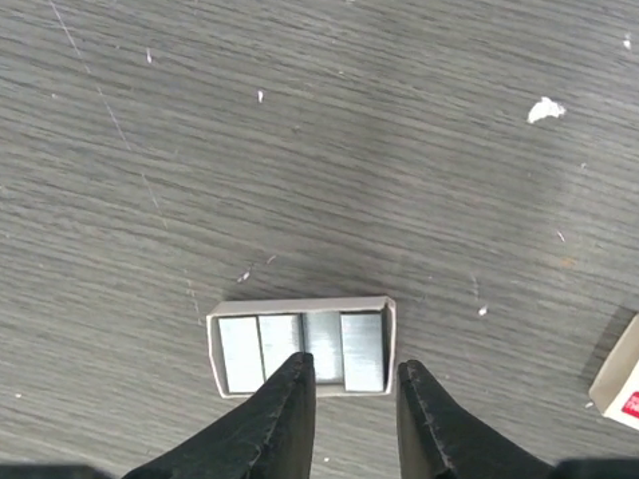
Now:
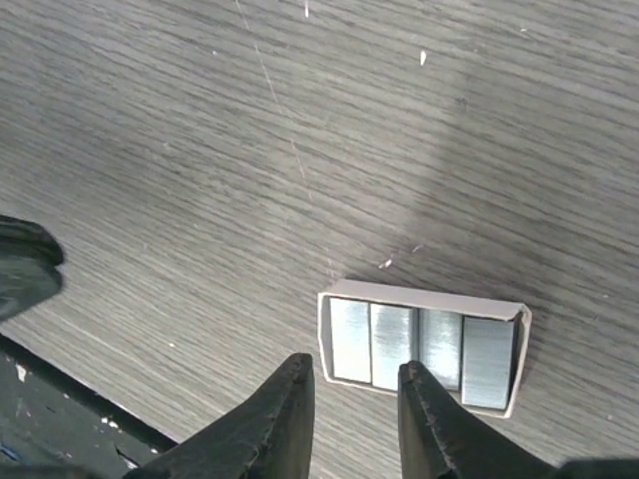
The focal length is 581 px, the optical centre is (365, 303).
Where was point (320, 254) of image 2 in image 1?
[179, 277]
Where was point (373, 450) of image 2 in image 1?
hidden
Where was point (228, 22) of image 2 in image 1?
[67, 67]
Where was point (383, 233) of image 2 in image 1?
[239, 249]
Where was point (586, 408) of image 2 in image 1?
hidden
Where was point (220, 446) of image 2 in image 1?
on the gripper
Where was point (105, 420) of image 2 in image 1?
out of view
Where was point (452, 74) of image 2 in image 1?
[286, 108]
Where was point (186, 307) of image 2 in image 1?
[34, 351]
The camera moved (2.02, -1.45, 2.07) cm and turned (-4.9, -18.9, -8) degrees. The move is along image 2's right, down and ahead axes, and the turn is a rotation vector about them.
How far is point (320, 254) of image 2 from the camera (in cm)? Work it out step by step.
In image 1: (179, 277)
Lens distortion: small
Without the rotation = (179, 277) rotated by (4.9, 18.9, 8) degrees = (384, 217)
Disparity in x = 384 - 320 = 64 px
Pixels from centre = 384 - 365 = 19 px
Depth = (focal length × move right - pixels from centre × move ahead) / disparity = (581 × 2.02 - 19 × 2.07) / 64 = (1173.62 - 39.33) / 64 = 1134.29 / 64 = 17.7 cm
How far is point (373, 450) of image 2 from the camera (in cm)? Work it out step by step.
In image 1: hidden, so can't triangulate
Depth by eye ≈ 19.8 cm
